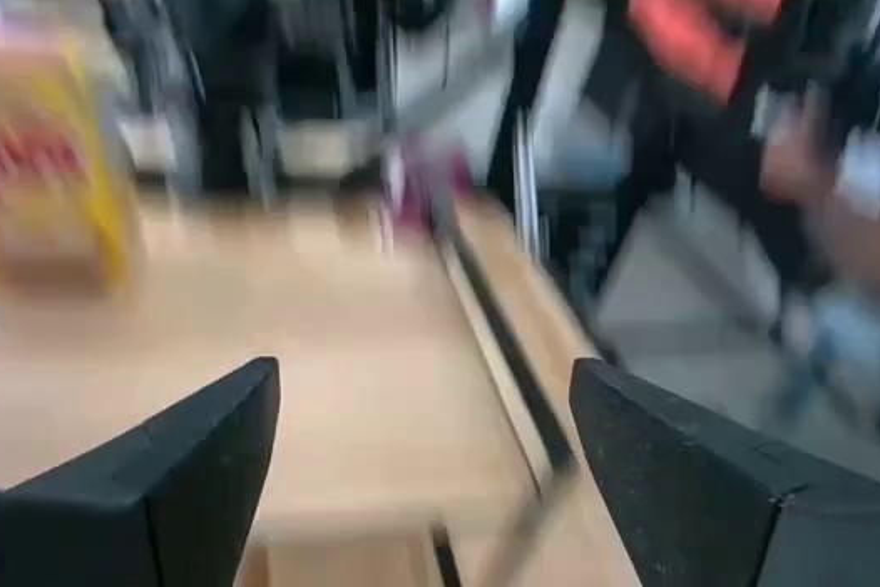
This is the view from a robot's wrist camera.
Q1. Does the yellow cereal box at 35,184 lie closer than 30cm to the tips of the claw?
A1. yes

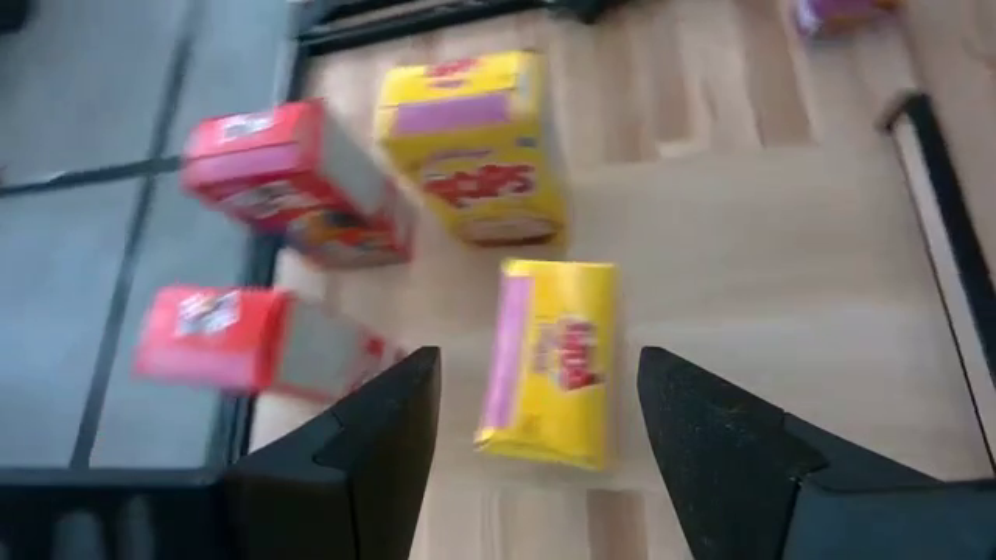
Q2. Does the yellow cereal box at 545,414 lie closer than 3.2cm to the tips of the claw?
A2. no

